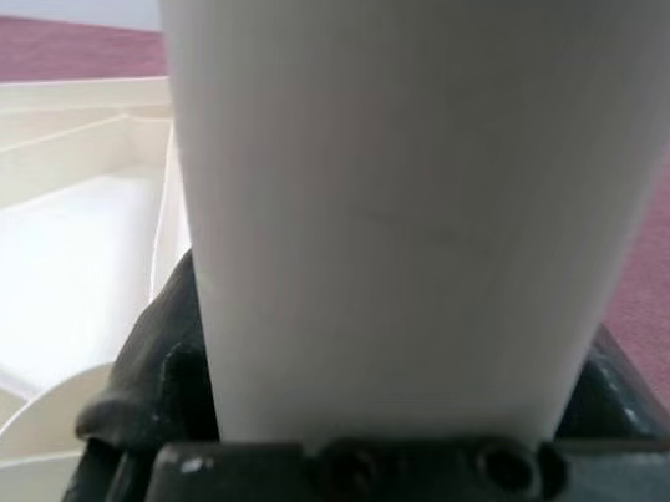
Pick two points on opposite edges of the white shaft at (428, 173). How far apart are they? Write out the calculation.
True size: about 5.7 cm
Opposite edges: (183, 173), (654, 173)
Apparent size = 654 - 183 = 471 px
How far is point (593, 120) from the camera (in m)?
0.05
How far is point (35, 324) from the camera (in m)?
0.23
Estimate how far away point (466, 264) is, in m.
0.06
